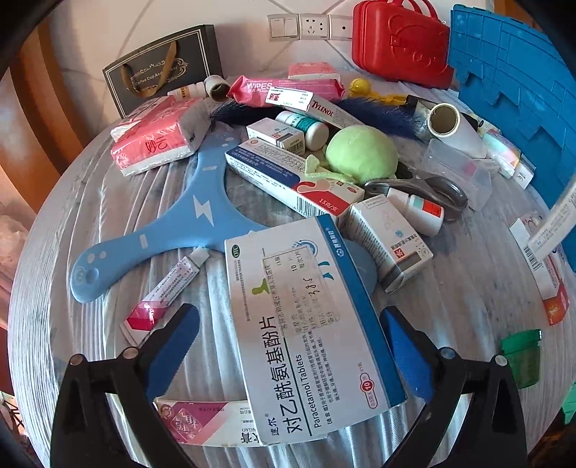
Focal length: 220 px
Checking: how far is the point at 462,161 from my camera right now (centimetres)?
18.0 centimetres
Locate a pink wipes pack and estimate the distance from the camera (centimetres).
256,91, 22.4 centimetres
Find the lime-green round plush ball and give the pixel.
360,151
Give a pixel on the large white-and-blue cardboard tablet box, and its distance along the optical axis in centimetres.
313,324, 9.9 centimetres
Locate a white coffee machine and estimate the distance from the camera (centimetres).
no white coffee machine in this image
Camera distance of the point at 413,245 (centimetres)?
12.7 centimetres
